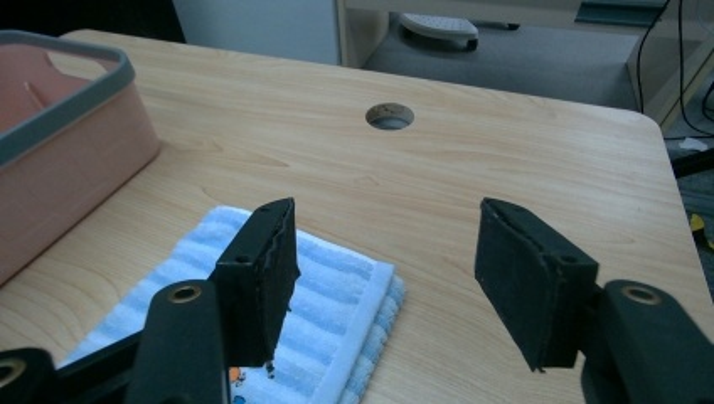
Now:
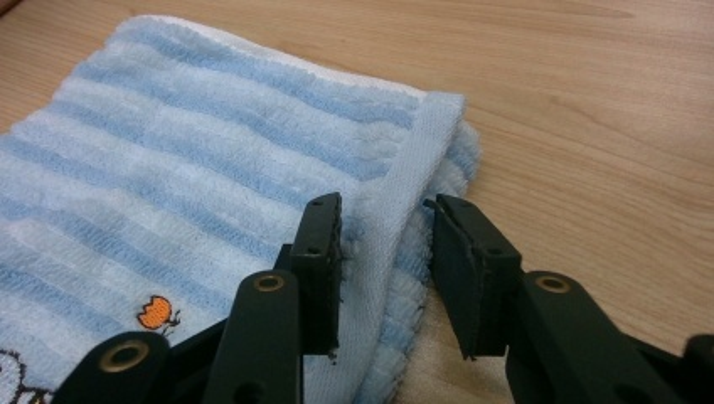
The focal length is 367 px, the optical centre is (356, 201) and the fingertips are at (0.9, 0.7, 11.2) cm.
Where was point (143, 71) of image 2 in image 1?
[226, 238]
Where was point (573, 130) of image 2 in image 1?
[453, 277]
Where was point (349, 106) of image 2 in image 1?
[335, 262]
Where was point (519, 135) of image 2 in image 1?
[425, 279]
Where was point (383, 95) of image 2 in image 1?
[355, 260]
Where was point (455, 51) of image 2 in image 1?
[394, 227]
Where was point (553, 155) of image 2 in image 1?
[441, 291]
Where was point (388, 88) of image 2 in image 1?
[358, 257]
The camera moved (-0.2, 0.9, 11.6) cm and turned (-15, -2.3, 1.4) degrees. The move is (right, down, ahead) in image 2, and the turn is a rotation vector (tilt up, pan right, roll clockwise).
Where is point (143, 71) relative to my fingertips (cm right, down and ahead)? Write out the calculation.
In image 1: (226, 238)
Lens distortion: small
With the camera's turn undone = (226, 238) rotated by (15, 2.3, -1.4) degrees = (241, 144)
Shift in x = 241 − 143 = 98 px
Pixels from centre = 241 − 356 = -115 px
Depth = (focal length × move right − pixels from centre × move ahead) / shift = (367 × (-0.2) − (-115) × 11.6) / 98 = (-73.4 − (-1334)) / 98 = 1260.6 / 98 = 12.9 cm
Right of the camera = (x − centre x) × depth / focal length = (143 − 356) × 12.9 / 367 = -7.5 cm
Down from the camera = (y − centre y) × depth / focal length = (71 − 201) × 12.9 / 367 = -4.6 cm
From the fingertips = (right, down, depth) − fingertips = (-7.5, -4.6, 12.9) − (0.9, 0.7, 11.2) = (-8.4, -5.3, 1.7) cm
Would closing now pinch that exact spot? no
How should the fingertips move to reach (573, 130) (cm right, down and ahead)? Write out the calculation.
In image 1: (453, 277)
Lens distortion: small
With the camera's turn undone = (453, 277) rotated by (15, 2.3, -1.4) degrees = (468, 178)
Shift in x = 468 − 573 = -105 px
Pixels from centre = 468 − 356 = 112 px
Depth = (focal length × move right − pixels from centre × move ahead) / shift = (367 × (-0.2) − 112 × 11.6) / (-105) = (-73.4 − 1299.2) / (-105) = -1372.6 / (-105) = 13.1 cm
Right of the camera = (x − centre x) × depth / focal length = (573 − 356) × 13.1 / 367 = 7.7 cm
Down from the camera = (y − centre y) × depth / focal length = (130 − 201) × 13.1 / 367 = -2.5 cm
From the fingertips = (right, down, depth) − fingertips = (7.7, -2.5, 13.1) − (0.9, 0.7, 11.2) = (6.8, -3.2, 1.9) cm
Would closing now pinch that exact spot? no
